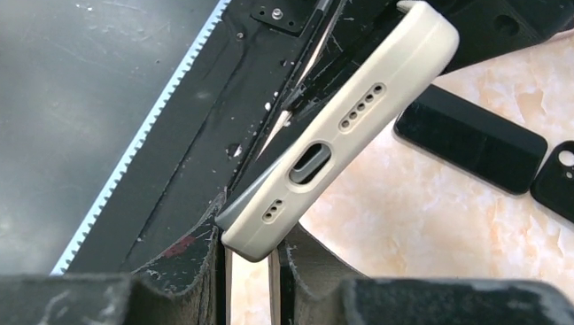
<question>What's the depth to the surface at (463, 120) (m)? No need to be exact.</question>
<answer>The surface at (463, 120) sits about 0.42 m away.</answer>
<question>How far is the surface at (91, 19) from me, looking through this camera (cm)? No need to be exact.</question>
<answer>Roughly 49 cm from the viewpoint.</answer>
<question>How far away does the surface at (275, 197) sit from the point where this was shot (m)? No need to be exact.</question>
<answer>That's 0.10 m.</answer>
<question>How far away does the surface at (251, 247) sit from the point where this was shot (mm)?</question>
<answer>Maybe 101 mm.</answer>
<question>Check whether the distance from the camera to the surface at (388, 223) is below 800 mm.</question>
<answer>yes</answer>
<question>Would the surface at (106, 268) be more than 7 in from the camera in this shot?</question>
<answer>yes</answer>
